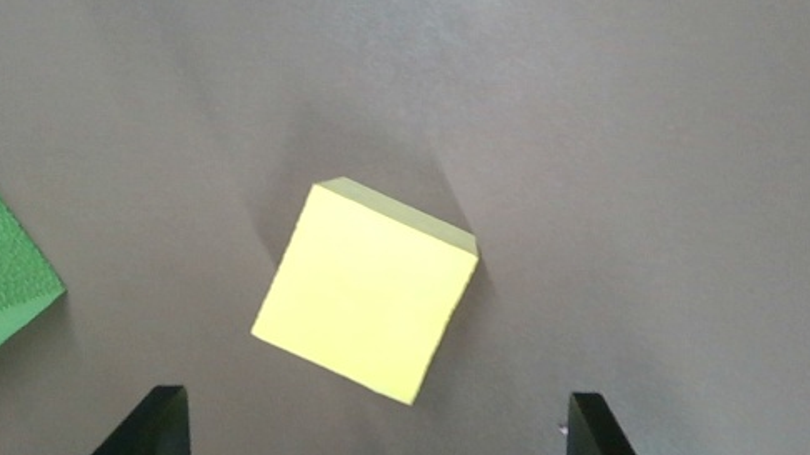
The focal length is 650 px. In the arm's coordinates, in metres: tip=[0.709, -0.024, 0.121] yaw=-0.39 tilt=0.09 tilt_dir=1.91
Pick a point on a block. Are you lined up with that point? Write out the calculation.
Block: pixel (372, 277)
Where the gripper would land: (402, 351)
Gap right in the picture ≈ -0.010 m
Gap up in the picture ≈ 0.026 m
Picture right, in the arm's axes = (cos(yaw), sin(yaw)) = (cos(-0.39), sin(-0.39)) = (0.925, -0.380)
Picture up, in the arm's axes = (-sin(yaw), cos(yaw)) = (0.380, 0.925)
Move = gap right * picture right + gap up * picture up = -0.010 * (0.925, -0.380) + 0.026 * (0.380, 0.925) = (0.001, 0.028) m
Target = tip + move = (0.709, -0.024) + (0.001, 0.028) = (0.710, 0.004) m
Distance to move = sqrt(0.001^2 + 0.028^2) = 0.028 m
Lined up (within 0.02 m)? 0.028 >= 0.02, so no
